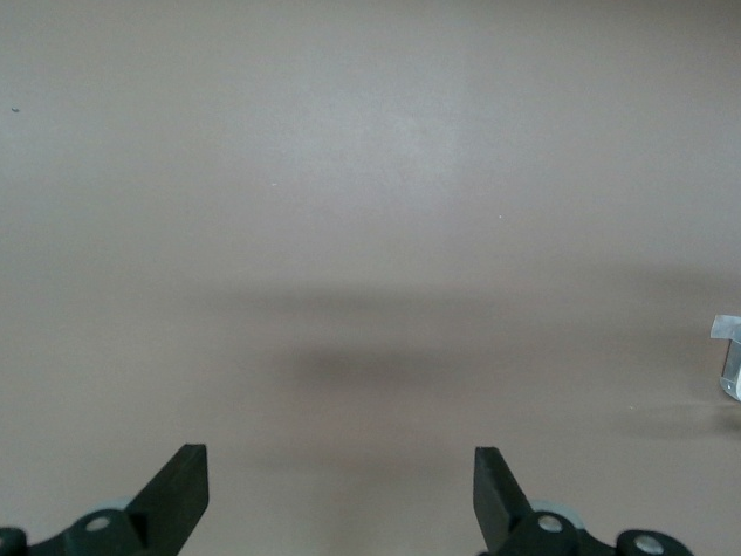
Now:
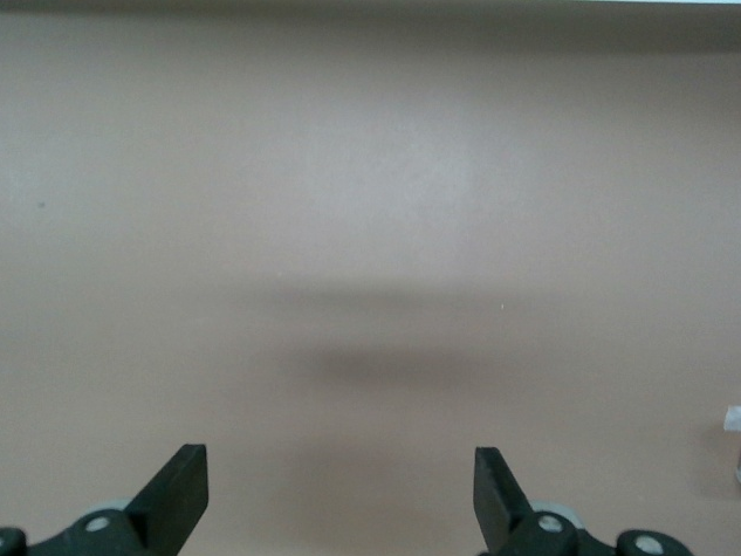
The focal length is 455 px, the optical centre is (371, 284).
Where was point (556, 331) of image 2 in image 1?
[553, 242]
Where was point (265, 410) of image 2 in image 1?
[259, 327]
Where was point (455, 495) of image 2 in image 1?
[452, 410]
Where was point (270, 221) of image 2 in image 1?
[264, 128]
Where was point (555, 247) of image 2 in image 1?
[554, 155]
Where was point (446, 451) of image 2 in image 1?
[443, 365]
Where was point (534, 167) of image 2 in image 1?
[534, 72]
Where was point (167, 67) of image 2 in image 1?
out of view
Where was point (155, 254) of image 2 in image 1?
[140, 163]
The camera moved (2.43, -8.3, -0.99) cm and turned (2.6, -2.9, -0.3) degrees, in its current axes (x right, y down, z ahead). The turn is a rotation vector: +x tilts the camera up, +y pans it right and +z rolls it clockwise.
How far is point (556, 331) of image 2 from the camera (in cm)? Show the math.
Same point in image 1: (553, 242)
Lens distortion: small
Without the rotation = (553, 242) rotated by (-2.6, 2.9, 0.3) degrees = (580, 263)
Parallax in y = 263 - 331 = -68 px
Pixels from centre = 263 - 284 = -21 px
Depth = (focal length * move down - pixels from centre * move ahead) / parallax = (455 * (-8.3) - (-21) * (-0.99)) / (-68) = (-3776.5 - 20.79) / (-68) = -3797.29 / (-68) = 55.8 cm
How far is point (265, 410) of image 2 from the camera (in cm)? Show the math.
Same point in image 1: (259, 327)
Lens distortion: small
Without the rotation = (259, 327) rotated by (-2.6, 2.9, 0.3) degrees = (282, 347)
Parallax in y = 347 - 410 = -63 px
Pixels from centre = 347 - 284 = 63 px
Depth = (focal length * move down - pixels from centre * move ahead) / parallax = (455 * (-8.3) - 63 * (-0.99)) / (-63) = (-3776.5 - (-62.37)) / (-63) = -3714.13 / (-63) = 59.0 cm
